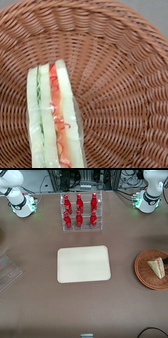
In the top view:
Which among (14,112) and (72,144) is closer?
(72,144)

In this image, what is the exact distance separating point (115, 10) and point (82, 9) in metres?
0.035

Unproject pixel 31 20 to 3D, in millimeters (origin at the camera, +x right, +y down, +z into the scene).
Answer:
(-60, -71, 302)

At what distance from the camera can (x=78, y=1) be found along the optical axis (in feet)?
0.941

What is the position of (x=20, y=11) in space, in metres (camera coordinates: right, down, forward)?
(-0.068, -0.077, 0.284)

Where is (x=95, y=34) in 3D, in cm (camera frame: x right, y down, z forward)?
(1.2, -5.9, 33.4)

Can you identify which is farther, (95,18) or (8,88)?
(8,88)

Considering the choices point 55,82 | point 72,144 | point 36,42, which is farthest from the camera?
point 36,42

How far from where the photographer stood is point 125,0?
1.137ft

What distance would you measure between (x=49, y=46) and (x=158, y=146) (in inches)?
7.22

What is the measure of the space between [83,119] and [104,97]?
3.8 centimetres

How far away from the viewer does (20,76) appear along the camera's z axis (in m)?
0.334

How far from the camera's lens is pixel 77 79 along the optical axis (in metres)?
0.335

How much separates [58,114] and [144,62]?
12.5 cm

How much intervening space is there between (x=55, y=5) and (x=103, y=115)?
0.479 feet

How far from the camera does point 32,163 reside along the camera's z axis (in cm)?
24.6

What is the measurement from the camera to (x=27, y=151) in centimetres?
34.7

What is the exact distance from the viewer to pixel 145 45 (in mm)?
307

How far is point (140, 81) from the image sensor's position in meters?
0.351

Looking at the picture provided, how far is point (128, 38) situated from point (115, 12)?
3.8 centimetres

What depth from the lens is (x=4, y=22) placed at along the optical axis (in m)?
0.286

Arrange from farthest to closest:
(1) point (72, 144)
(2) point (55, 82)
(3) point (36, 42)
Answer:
(3) point (36, 42) → (2) point (55, 82) → (1) point (72, 144)

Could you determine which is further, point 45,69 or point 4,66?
point 4,66
